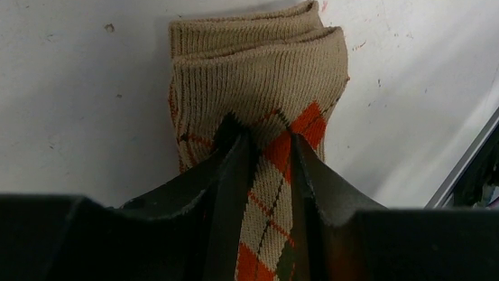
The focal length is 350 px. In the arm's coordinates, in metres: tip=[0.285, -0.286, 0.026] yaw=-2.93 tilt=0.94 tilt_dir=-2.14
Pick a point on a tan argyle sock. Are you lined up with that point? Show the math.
Tan argyle sock: pixel (280, 85)
Where the gripper would land if lowered straight down: (268, 139)
Gap right in the picture ≈ 0.001 m
Gap up in the picture ≈ 0.024 m
Picture right, in the arm's axes = (cos(yaw), sin(yaw)) = (cos(-2.93), sin(-2.93)) = (-0.978, -0.210)
Picture up, in the arm's axes = (-sin(yaw), cos(yaw)) = (0.210, -0.978)
Move = gap right · picture right + gap up · picture up = 0.001 · (-0.978, -0.210) + 0.024 · (0.210, -0.978) = (0.004, -0.024) m
New position = tip + move = (0.285, -0.286) + (0.004, -0.024) = (0.289, -0.310) m
Distance to move = √(0.004² + (-0.024)²) = 0.024 m
Lined up (within 0.02 m)? 0.024 ≥ 0.02, so no
